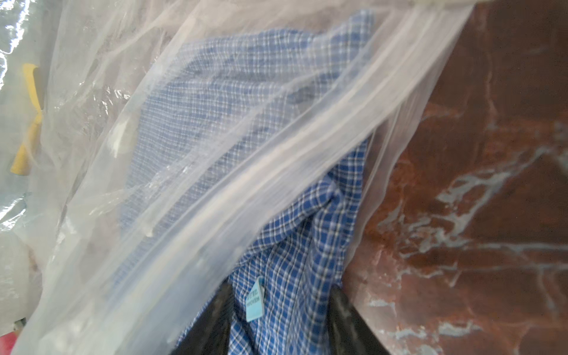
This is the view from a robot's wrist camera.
**Measure how far the blue checked shirt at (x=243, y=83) sits above or below the gripper's centerline in the wrist view. Measure in mm.**
82 mm up

**Is the blue checked shirt located at the right of the gripper, in this picture? Reply YES or NO.**
NO

**how far away is the blue checked shirt from the camera in this shot
Measure in mm.**
124 mm

